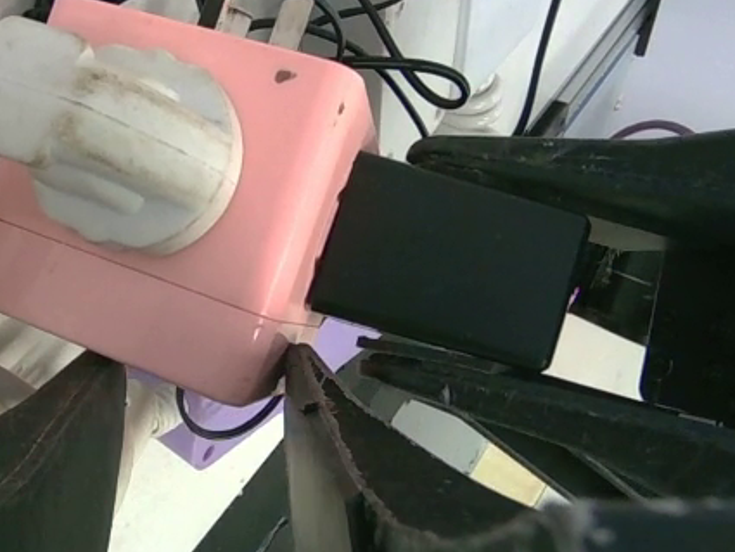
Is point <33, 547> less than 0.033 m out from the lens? nope
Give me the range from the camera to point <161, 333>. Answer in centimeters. about 12.1 cm
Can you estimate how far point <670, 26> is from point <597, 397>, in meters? about 0.660 m
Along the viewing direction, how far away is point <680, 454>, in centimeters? about 13.5 cm
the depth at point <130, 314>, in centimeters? about 12.2 cm
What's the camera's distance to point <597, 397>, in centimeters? about 14.1 cm
